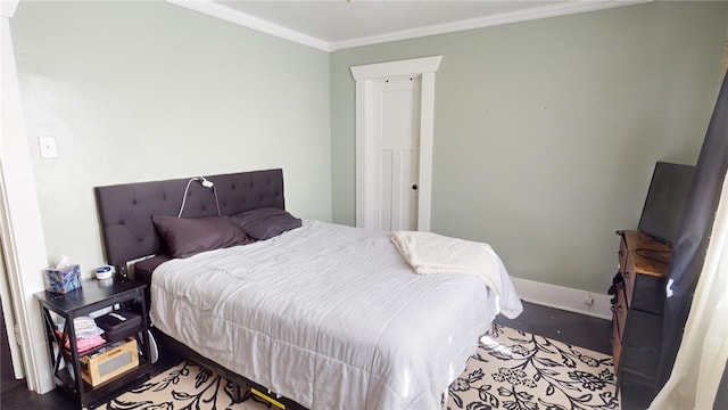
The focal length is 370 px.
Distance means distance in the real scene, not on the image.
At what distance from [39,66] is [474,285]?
8.86 ft

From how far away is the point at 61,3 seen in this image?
211 cm

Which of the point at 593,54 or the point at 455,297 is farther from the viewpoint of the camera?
the point at 593,54

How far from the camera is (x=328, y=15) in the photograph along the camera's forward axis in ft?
10.3

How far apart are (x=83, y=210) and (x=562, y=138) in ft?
11.5

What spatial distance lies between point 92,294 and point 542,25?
3.69 m

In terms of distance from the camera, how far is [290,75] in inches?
145

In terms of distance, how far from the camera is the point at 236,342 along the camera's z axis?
189cm

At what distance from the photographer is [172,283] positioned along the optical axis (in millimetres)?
2191

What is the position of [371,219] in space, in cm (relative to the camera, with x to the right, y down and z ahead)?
(8, 16, 421)

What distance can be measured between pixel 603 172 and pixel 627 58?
0.85 metres

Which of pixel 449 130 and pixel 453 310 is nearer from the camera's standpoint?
pixel 453 310

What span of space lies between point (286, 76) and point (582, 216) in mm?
2963

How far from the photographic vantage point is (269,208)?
340cm

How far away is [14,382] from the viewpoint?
86.4 inches

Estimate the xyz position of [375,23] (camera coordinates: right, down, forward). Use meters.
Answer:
(0.11, -1.64, 3.34)

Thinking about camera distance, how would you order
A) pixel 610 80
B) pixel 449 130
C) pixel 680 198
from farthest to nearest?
pixel 449 130, pixel 610 80, pixel 680 198

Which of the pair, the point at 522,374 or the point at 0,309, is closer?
the point at 522,374

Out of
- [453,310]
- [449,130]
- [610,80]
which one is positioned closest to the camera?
[453,310]

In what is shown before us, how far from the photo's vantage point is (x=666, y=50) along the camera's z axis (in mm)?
2609

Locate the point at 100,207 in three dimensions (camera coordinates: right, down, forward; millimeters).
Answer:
(-1668, 18, 2348)

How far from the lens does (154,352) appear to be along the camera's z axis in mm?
2309

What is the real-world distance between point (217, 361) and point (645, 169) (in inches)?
125
